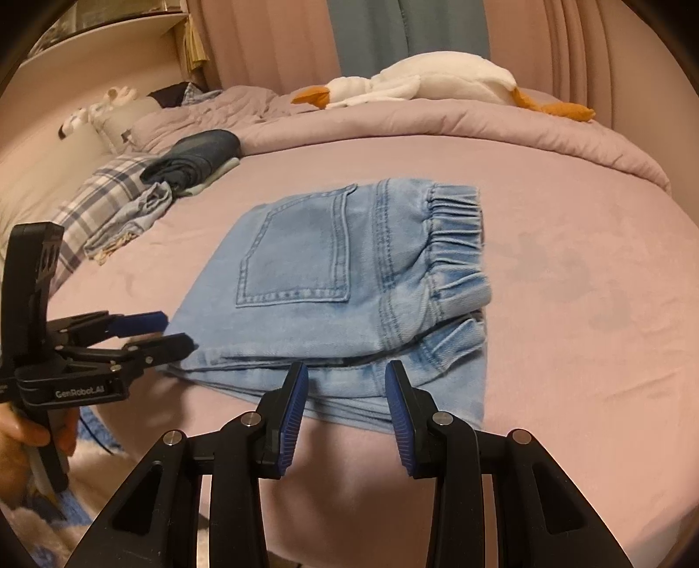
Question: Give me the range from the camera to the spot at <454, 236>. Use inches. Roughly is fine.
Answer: Roughly 5in

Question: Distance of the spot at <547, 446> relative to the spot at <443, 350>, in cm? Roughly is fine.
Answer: Roughly 8cm

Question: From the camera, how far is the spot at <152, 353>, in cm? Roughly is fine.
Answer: Roughly 13cm

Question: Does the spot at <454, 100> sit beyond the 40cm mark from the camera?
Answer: Yes

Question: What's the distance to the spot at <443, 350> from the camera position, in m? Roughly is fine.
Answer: Roughly 0.12m

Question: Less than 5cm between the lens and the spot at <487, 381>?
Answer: No

